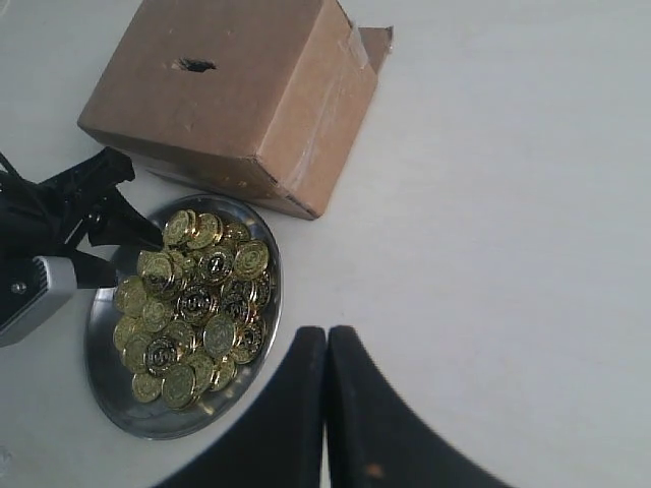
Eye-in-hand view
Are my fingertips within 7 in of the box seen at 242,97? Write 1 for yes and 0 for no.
0

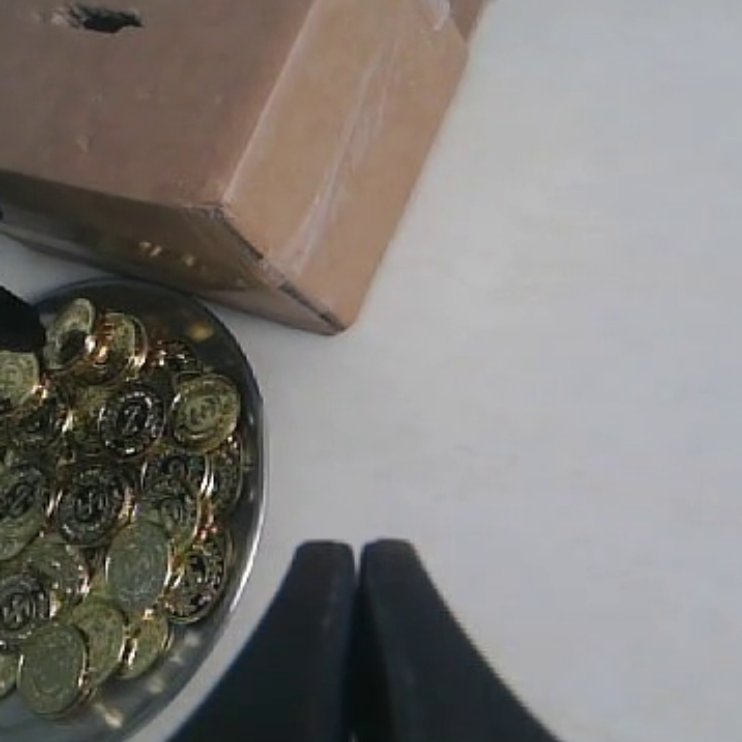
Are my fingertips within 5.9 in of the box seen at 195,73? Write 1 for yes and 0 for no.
0

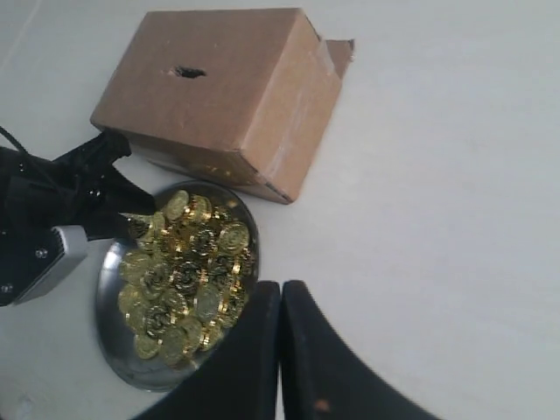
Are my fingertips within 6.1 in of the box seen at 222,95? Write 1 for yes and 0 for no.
0

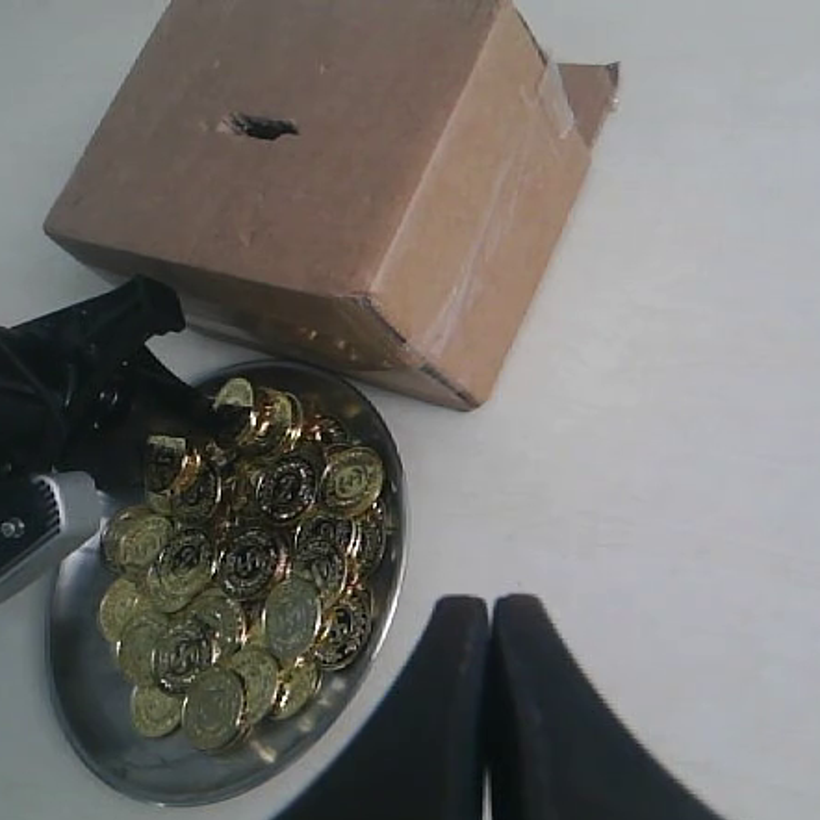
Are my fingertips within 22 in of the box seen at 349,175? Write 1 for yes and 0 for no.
1

